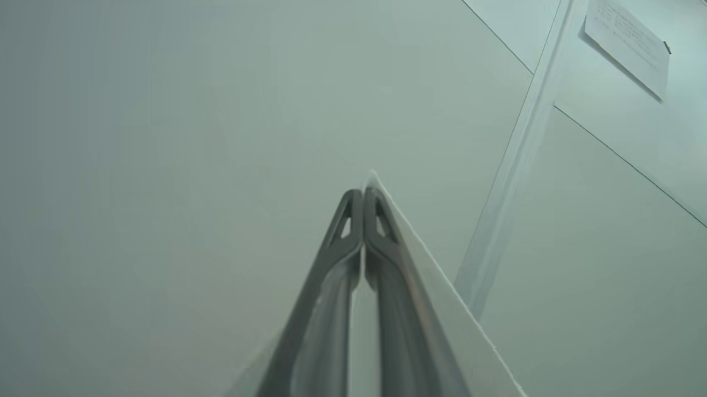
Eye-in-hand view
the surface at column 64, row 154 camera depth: 11.8 inches
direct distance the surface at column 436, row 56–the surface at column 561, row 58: 10.9 inches
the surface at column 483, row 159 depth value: 19.4 inches
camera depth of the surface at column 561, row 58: 22.1 inches
